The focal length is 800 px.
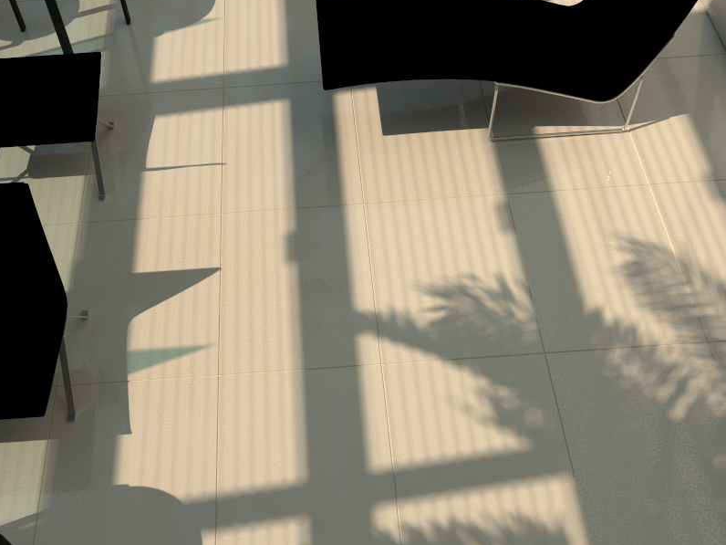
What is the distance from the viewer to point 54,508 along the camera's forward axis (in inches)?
136

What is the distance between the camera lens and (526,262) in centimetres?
445

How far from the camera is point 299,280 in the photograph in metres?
4.37

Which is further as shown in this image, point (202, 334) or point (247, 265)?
point (247, 265)

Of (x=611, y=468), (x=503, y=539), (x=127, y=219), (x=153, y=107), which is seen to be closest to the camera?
(x=503, y=539)

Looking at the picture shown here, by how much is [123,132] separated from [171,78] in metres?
0.57

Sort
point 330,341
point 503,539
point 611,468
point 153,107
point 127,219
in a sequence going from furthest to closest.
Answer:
1. point 153,107
2. point 127,219
3. point 330,341
4. point 611,468
5. point 503,539

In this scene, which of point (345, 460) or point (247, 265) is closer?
point (345, 460)

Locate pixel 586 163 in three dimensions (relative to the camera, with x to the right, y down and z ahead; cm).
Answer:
(131, -61, 497)

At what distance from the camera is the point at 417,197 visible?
189 inches

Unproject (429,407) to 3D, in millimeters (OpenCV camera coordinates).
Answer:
(322, 646, 3821)

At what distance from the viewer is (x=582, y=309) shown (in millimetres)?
4224

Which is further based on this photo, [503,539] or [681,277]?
[681,277]

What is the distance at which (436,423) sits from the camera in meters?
3.76

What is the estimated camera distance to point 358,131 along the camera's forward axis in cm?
517

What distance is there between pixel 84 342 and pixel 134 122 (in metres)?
1.73

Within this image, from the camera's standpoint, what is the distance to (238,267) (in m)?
4.44

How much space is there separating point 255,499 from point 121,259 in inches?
67.0

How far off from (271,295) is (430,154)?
55.1 inches

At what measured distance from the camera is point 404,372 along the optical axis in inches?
156

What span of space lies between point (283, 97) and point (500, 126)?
4.54 ft

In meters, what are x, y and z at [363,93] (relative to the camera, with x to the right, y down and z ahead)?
(0.00, -1.11, 5.42)

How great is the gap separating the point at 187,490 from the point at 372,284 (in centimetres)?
151
